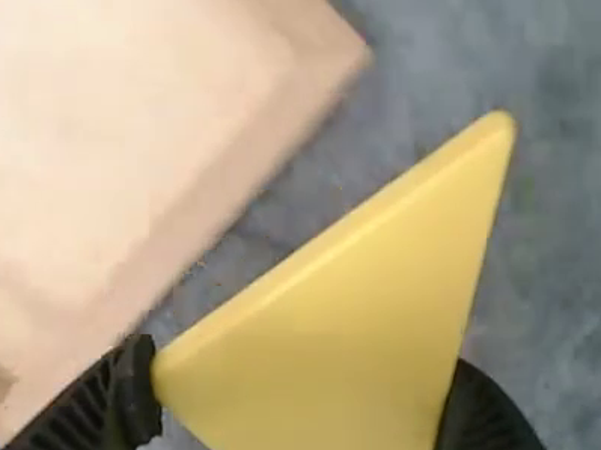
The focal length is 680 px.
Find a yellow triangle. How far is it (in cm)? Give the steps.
Location: (314, 378)
Edge pixels: (228, 302), (455, 361)
Apparent span = √((455 - 228)² + (361 - 302)²) = 235 px
Real span ≈ 4.1 cm
Distance from the camera = focal length · real span / apparent span = 680 · 4.1 / 235 = 11.9 cm
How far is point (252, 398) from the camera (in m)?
0.124
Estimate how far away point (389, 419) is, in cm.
12.6
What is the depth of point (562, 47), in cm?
15.8
